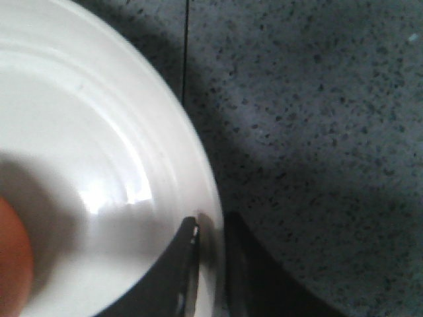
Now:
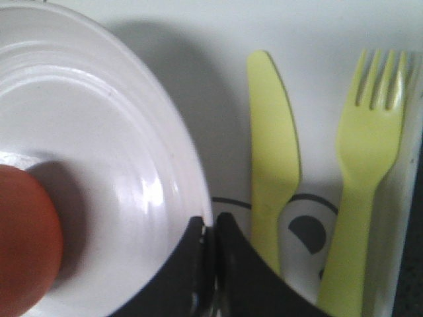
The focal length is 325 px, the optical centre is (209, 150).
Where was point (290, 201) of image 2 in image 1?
out of view
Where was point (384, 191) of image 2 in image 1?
out of view
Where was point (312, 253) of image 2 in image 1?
out of view
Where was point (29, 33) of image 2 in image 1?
out of view
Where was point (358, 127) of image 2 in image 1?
out of view
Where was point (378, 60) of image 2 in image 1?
out of view
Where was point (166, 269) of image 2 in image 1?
on the gripper
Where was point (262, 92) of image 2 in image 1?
out of view
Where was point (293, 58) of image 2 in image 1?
out of view
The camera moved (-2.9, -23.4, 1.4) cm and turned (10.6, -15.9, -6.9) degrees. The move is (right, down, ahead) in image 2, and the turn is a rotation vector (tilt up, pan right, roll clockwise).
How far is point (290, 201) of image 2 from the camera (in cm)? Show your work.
Match in image 1: out of view, so can't triangulate
Depth by eye: about 15.6 cm
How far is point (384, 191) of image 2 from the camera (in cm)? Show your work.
Match in image 1: out of view, so can't triangulate
Depth by eye: about 14.0 cm
